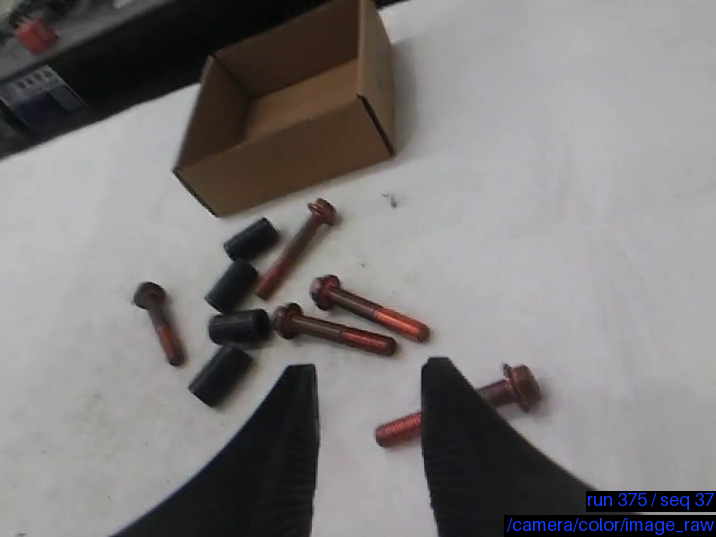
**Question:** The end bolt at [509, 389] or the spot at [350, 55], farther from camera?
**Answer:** the spot at [350, 55]

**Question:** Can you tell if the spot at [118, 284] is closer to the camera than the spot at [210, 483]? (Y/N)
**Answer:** N

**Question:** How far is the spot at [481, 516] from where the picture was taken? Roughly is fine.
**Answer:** approx. 3 inches

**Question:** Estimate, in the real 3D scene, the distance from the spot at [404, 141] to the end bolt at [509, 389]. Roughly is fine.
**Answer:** approx. 8 inches

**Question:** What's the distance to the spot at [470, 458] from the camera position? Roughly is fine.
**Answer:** approx. 3 inches

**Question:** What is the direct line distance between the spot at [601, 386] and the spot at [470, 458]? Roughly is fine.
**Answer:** approx. 6 inches

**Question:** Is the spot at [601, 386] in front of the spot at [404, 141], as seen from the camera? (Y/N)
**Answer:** Y

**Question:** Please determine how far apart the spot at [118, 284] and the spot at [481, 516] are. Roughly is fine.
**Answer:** approx. 16 inches

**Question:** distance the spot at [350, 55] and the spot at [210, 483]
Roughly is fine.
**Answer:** approx. 17 inches

